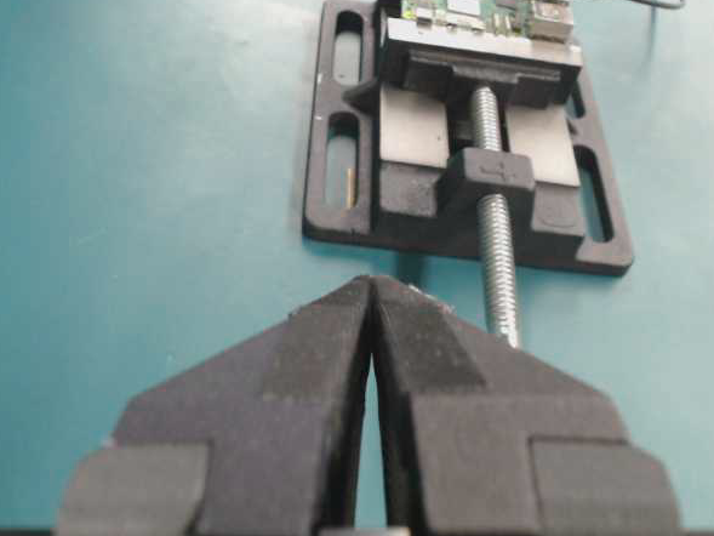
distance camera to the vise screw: 0.336 m
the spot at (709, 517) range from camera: 0.315 m
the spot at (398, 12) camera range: 0.433 m
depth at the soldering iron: Not in this picture
